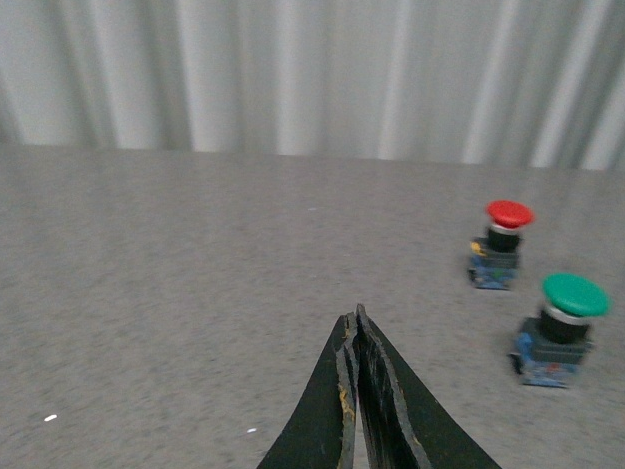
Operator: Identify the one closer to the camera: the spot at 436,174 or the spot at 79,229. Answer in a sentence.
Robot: Depth-wise, of the spot at 436,174 and the spot at 79,229, the nearer is the spot at 79,229.
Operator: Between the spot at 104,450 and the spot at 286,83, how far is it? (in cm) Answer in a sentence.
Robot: Between the spot at 286,83 and the spot at 104,450, the distance is 51.6 centimeters.
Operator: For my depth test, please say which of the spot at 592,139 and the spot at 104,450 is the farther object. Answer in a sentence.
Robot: Between the spot at 592,139 and the spot at 104,450, the more distant from the lens is the spot at 592,139.
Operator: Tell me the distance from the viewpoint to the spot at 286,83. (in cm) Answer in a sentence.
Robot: The estimated depth of the spot at 286,83 from the camera is 59.6 centimeters.
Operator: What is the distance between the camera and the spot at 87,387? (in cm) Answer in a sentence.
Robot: The depth of the spot at 87,387 is 25.9 centimeters.
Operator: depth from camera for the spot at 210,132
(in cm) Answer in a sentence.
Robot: The z-distance from the camera to the spot at 210,132 is 64.2 centimeters.
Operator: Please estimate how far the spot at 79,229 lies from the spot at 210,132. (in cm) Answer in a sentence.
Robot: In the real scene, the spot at 79,229 and the spot at 210,132 are separated by 27.6 centimeters, point to point.
